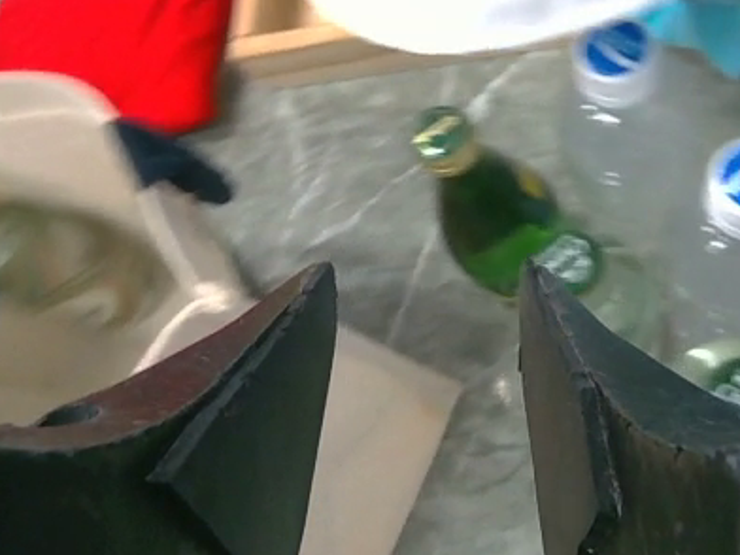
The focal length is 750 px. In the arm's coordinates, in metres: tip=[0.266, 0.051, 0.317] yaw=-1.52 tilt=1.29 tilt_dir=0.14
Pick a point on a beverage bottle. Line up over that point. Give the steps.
Beverage bottle: at (65, 263)
Going straight down, the gripper lands at: (610, 427)
Error right in the picture ≈ -0.315 m
Error up in the picture ≈ 0.095 m
Picture right, in the arm's axes = (cos(yaw), sin(yaw)) = (cos(-1.52), sin(-1.52)) = (0.051, -0.999)
Picture up, in the arm's axes = (-sin(yaw), cos(yaw)) = (0.999, 0.051)
Move = error right · picture right + error up · picture up = -0.315 · (0.051, -0.999) + 0.095 · (0.999, 0.051) = (0.079, 0.320) m
Target = tip + move = (0.266, 0.051) + (0.079, 0.320) = (0.345, 0.371) m
Length of the move = √(0.079² + 0.320²) = 0.330 m
Lined up before the move (within 0.02 m)? 0.330 ≥ 0.02, so no
